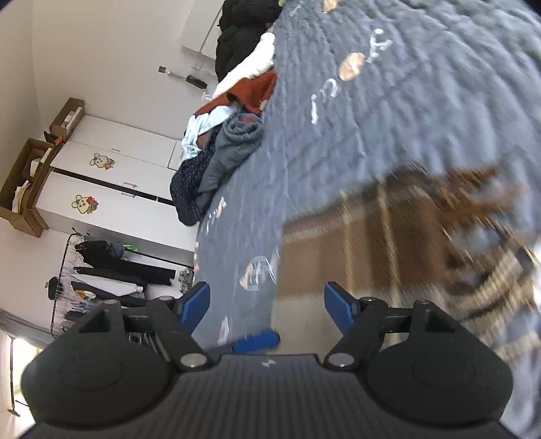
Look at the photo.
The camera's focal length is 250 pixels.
How far does the camera sit from point column 232, row 46?
A) 165.2 centimeters B) 52.4 centimeters C) 112.7 centimeters D) 76.8 centimeters
C
Find the depth of point column 204, row 125.
A) 77.6 centimeters B) 26.0 centimeters C) 134.1 centimeters D) 44.9 centimeters
A
Would point column 283, row 189 be farther from the viewpoint than point column 337, row 204?
A) No B) Yes
B
How far does point column 297, row 224 lie from the point of view of this shot?
A) 13.6 centimeters B) 57.2 centimeters C) 117.3 centimeters D) 27.8 centimeters
D
At what distance from the camera does point column 380, row 181 appear?
A) 18.7 centimeters B) 34.5 centimeters C) 63.8 centimeters
A
